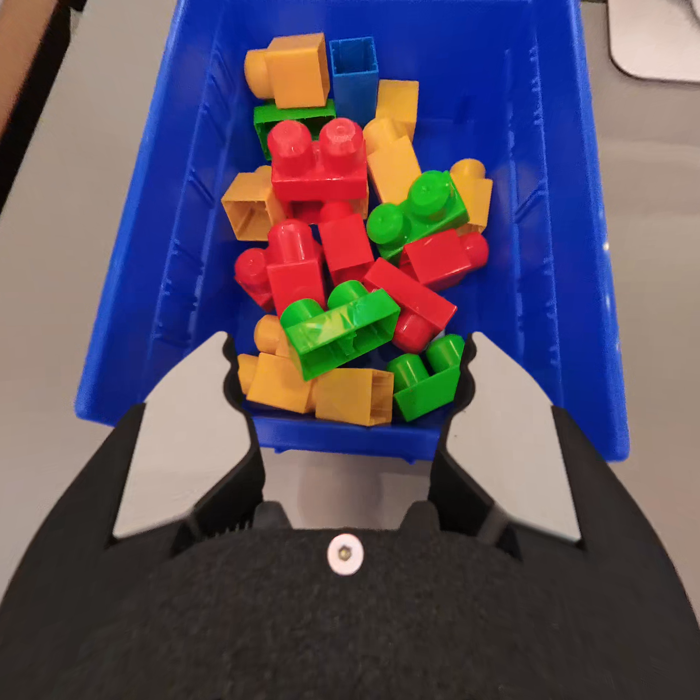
**Question:** Roughly how far is pixel (x=138, y=88) from pixel (x=627, y=61) in the actual scene, in meters?
**Answer:** 0.452 metres

**Question:** Compare the depth of pixel (x=627, y=61) and pixel (x=506, y=278). Which is farther?
**Answer:** pixel (x=627, y=61)

**Question:** How much is the distance from pixel (x=457, y=349) to pixel (x=307, y=23), in meters?
**Answer:** 0.249 metres

